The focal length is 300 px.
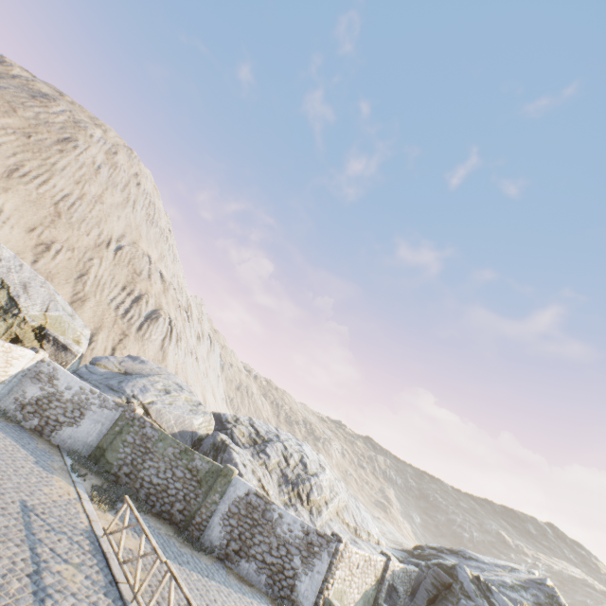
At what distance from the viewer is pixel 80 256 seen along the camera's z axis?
42719mm

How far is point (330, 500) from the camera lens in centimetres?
2305

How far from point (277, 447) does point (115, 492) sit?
1292 cm

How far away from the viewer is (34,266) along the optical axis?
115 ft

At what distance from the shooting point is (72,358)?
18.3 m

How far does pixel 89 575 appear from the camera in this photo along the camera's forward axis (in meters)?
8.15

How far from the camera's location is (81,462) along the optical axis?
14.6 meters

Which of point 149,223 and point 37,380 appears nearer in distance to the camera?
point 37,380

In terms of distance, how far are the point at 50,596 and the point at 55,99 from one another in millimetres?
84788

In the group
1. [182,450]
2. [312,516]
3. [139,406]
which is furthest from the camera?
[312,516]

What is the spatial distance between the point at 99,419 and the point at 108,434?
933mm

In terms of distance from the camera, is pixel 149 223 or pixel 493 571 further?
pixel 149 223

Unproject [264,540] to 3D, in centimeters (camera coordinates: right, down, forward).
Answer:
(-172, 1065, 1361)

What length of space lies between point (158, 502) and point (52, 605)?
8214 mm

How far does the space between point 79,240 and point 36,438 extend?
39.5m

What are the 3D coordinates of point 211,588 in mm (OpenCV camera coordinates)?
(-3265, 10202, 10828)

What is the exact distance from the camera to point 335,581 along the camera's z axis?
43.1 ft

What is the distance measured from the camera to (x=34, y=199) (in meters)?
41.1

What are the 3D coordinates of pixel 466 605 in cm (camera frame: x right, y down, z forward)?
(884, 1638, 1641)

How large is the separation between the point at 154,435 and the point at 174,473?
2236 mm

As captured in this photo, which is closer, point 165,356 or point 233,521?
point 233,521

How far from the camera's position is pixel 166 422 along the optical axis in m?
18.3

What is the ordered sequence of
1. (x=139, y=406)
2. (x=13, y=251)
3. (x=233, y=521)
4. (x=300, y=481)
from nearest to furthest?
1. (x=233, y=521)
2. (x=139, y=406)
3. (x=300, y=481)
4. (x=13, y=251)
